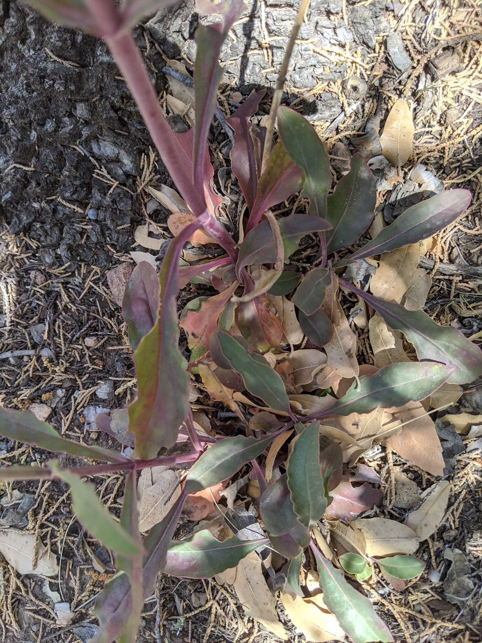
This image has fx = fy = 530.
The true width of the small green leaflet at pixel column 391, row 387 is 1.8 centimeters.
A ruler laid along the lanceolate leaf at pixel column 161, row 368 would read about 7.9 centimeters.
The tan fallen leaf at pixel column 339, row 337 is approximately 1.6 centimeters in width.
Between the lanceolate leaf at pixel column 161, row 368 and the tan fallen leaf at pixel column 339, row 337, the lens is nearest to the lanceolate leaf.
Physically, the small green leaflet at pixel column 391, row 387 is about 6.1 centimeters in length.
